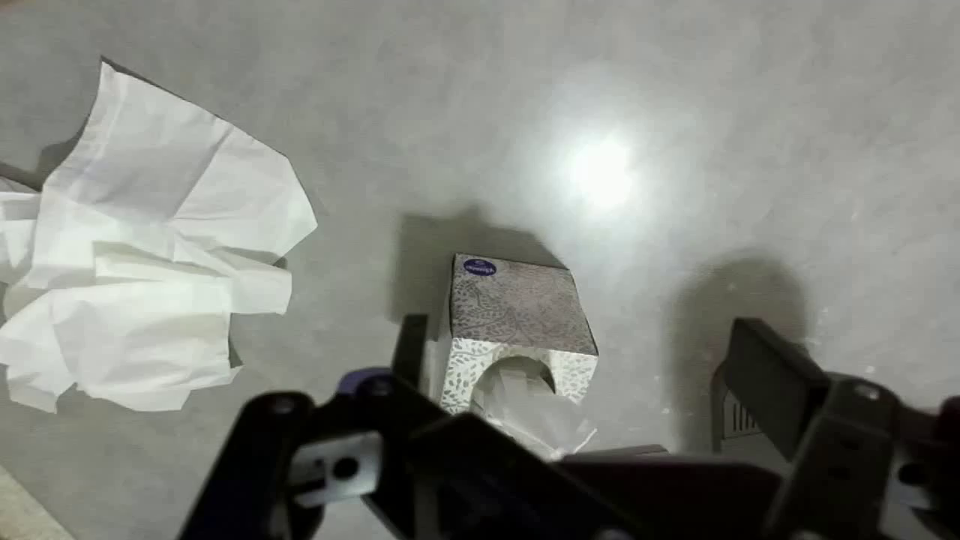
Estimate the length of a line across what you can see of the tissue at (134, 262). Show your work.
Physical size ≈ 25.6 cm
Edge pixels: (77, 387), (205, 111)
Size in the image = √((205 − 77)² + (387 − 111)²) = 304 px
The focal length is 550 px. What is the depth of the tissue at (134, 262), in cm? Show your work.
Distance = focal length × physical size / size in the image = 550 × 25.6 / 304 = 46.3 cm
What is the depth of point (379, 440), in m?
0.108
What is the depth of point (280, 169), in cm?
46.7
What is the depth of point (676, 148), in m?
0.465
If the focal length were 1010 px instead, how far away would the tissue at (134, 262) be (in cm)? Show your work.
Distance = focal length × physical size / size in the image = 1010 × 25.6 / 304 = 85.1 cm
